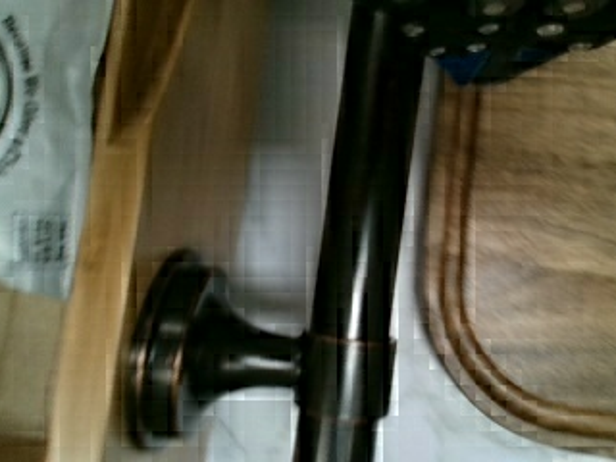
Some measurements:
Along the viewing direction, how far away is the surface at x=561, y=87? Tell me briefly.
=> It's roughly 21.8 cm from the lens.
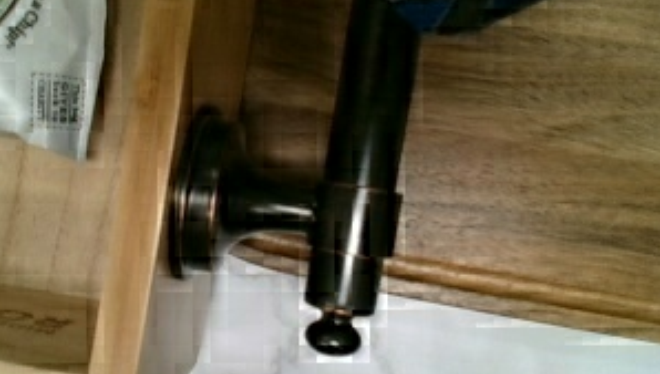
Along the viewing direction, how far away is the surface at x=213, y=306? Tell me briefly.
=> It's roughly 27.8 cm from the lens.
